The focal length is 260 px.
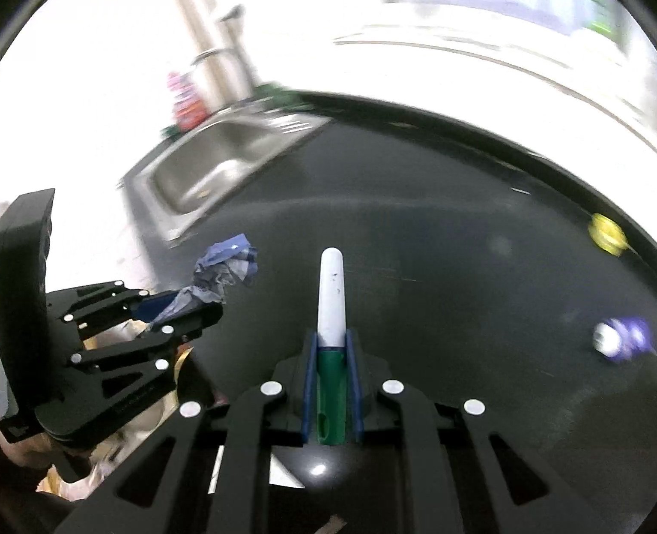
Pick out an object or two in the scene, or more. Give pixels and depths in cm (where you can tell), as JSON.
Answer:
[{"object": "purple carton", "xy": [622, 340]}, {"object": "green-and-white marker", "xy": [330, 301], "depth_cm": 12.7}]

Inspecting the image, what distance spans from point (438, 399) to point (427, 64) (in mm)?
473

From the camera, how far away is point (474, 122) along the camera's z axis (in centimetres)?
34.2

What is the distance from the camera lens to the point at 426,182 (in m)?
0.342

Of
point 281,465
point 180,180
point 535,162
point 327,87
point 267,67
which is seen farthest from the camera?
point 180,180

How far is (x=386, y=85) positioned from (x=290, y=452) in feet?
1.899

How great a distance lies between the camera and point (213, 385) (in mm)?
249

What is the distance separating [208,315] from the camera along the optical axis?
6.66 inches

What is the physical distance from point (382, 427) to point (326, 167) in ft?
1.311

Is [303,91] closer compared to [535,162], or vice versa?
[535,162]

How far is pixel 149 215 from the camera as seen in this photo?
18.83 inches

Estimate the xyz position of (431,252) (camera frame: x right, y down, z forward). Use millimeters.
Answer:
(116, -17, 282)

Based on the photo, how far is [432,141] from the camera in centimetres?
39.5

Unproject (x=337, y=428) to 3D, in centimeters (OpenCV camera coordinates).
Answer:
(0.4, 7.2, 10.2)

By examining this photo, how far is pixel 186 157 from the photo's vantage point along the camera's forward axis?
2.270 ft

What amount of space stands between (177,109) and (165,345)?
0.904 m

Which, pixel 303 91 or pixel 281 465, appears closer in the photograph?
pixel 281 465

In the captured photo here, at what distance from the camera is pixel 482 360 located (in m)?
0.207
